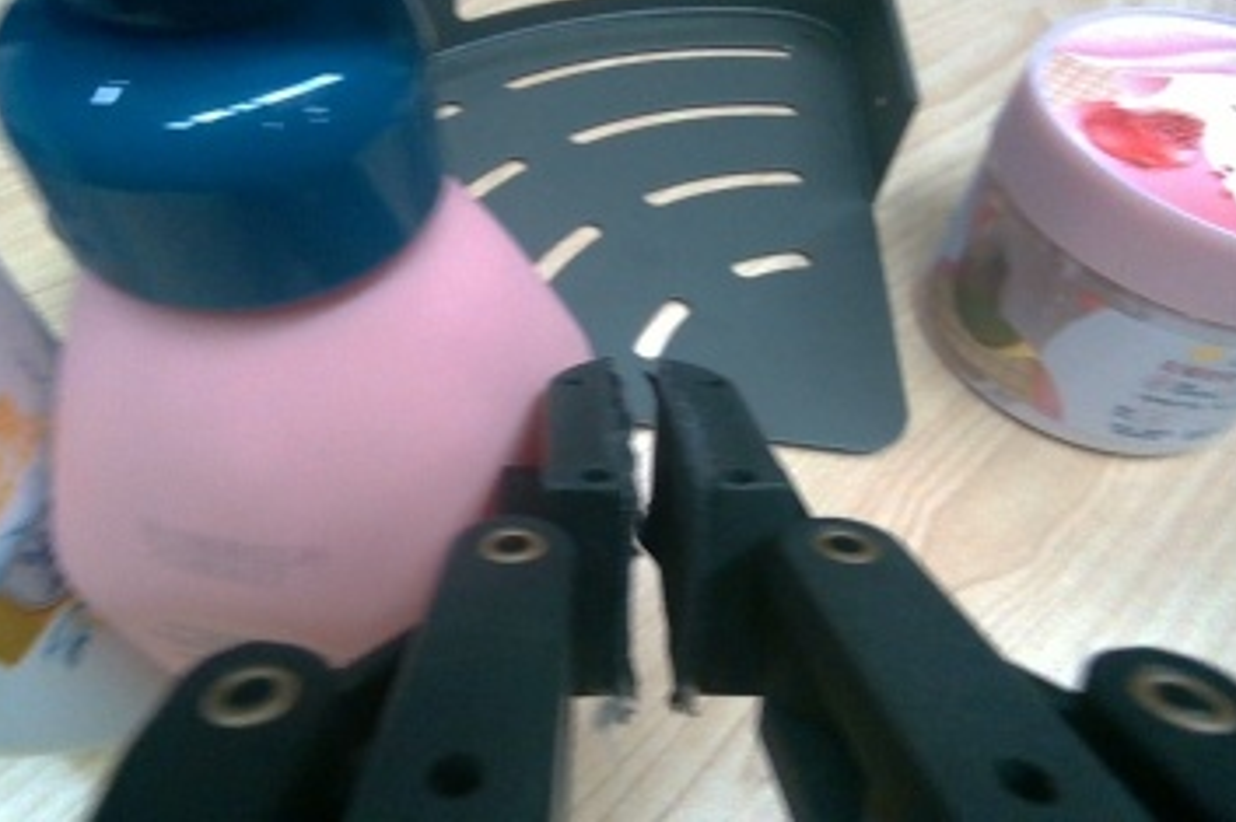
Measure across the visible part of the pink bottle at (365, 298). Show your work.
Actual span ~ 6.1 cm
Endpoints: (69, 340), (534, 275)
Span in the image = sqrt((534 - 69)**2 + (340 - 275)**2) = 470 px
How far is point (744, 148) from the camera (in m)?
0.27
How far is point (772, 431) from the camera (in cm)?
19.8
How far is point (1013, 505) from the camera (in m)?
0.19
